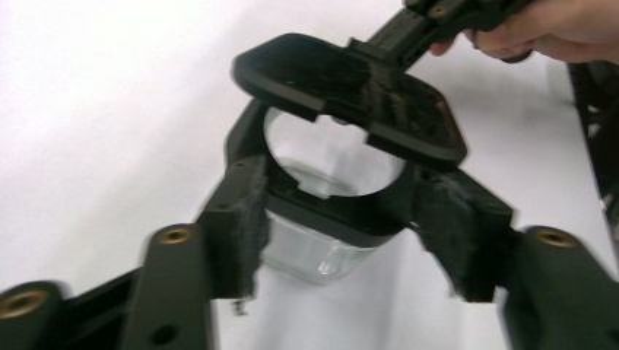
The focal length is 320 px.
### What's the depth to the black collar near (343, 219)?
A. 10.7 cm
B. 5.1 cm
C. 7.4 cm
A

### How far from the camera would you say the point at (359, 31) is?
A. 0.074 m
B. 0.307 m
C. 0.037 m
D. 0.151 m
B

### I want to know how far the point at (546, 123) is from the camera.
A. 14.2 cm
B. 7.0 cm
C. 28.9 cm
C

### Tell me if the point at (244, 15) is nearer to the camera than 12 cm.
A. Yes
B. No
B

